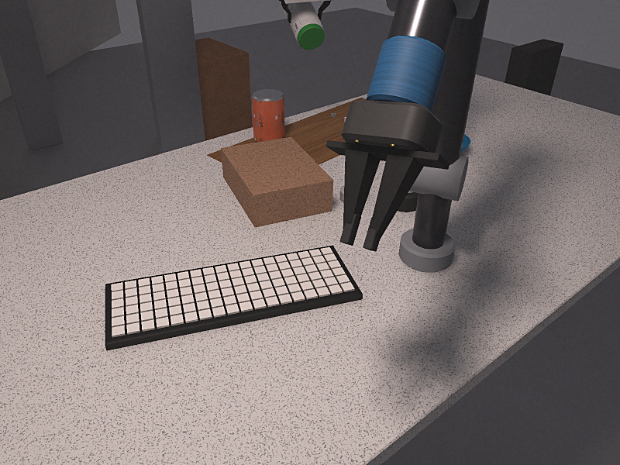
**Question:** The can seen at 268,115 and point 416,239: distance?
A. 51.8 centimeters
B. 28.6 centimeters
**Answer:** A

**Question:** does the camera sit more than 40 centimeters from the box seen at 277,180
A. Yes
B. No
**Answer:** A

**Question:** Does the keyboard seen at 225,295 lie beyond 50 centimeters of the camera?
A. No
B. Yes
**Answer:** B

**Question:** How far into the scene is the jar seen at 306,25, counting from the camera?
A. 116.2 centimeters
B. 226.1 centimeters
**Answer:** A

